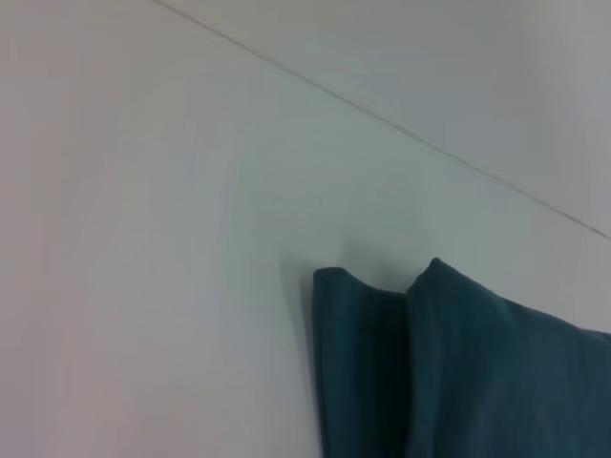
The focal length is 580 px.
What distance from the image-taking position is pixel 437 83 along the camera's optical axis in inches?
15.62

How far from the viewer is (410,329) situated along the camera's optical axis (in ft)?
0.783

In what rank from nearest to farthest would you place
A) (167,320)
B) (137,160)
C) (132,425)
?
(132,425)
(167,320)
(137,160)

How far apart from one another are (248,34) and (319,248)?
0.129m

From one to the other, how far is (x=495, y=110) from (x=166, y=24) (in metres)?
0.255

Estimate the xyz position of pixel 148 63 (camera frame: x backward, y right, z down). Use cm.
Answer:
(-25.5, -6.6, -7.4)

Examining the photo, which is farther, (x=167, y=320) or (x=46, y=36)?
(x=46, y=36)

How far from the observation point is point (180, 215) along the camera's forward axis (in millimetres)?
222

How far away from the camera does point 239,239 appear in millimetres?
231

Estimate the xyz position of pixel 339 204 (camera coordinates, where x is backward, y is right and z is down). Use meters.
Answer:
(-0.276, 0.019, -0.014)

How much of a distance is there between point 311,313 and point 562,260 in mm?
206

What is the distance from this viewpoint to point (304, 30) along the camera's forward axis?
0.340m

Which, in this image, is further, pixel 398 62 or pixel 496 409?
pixel 398 62

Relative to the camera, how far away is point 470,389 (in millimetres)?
229

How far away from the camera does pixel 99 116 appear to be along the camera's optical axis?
22.5 cm

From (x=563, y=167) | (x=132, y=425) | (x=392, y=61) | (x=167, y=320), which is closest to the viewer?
(x=132, y=425)

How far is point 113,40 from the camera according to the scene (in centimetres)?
25.1

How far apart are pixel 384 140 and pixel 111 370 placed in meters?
0.204

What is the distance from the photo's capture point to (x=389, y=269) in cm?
27.1

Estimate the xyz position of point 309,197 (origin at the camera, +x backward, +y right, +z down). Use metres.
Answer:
(-0.267, 0.005, -0.017)

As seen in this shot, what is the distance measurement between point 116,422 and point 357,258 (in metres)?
0.129

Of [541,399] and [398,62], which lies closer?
[541,399]

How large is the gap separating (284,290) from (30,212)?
3.73 inches
